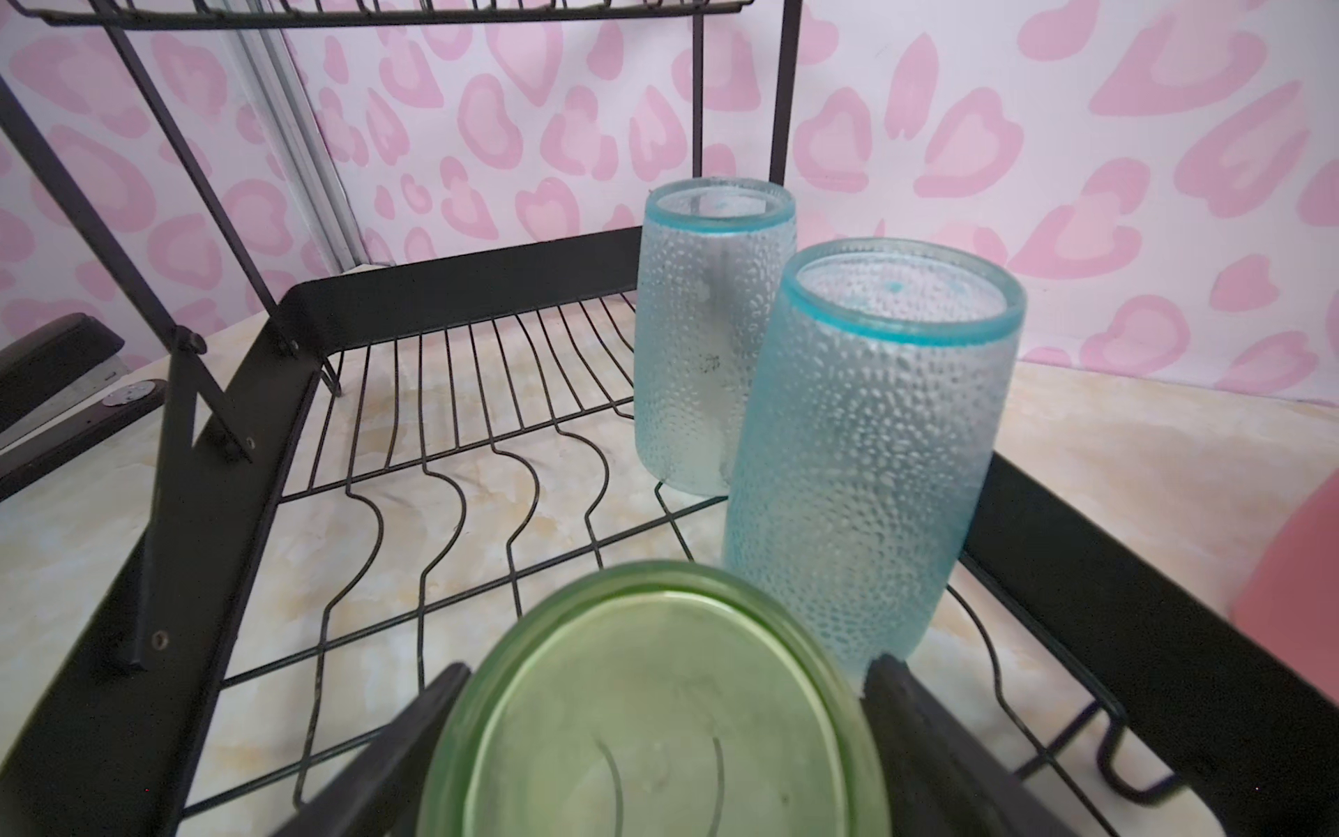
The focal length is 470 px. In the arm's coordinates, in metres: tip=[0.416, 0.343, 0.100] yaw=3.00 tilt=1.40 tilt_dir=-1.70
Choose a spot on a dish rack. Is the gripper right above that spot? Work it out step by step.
Dish rack: at (537, 306)
Where the gripper would land: (660, 688)
Offset right in the picture ≈ -0.106 m
Offset up in the picture ≈ 0.316 m
Picture right, in the arm's axes = (cos(yaw), sin(yaw)) = (cos(3.00), sin(3.00)) = (-0.990, 0.141)
Picture up, in the arm's axes = (-sin(yaw), cos(yaw)) = (-0.141, -0.990)
Move = offset right × picture right + offset up × picture up = -0.106 × (-0.990, 0.141) + 0.316 × (-0.141, -0.990) = (0.060, -0.328) m
Goal = tip + move = (0.416, 0.343) + (0.060, -0.328) = (0.476, 0.015) m
Distance to move = √(0.060² + (-0.328)²) = 0.333 m
Lined up (within 0.02 m)? 0.333 ≥ 0.02, so no
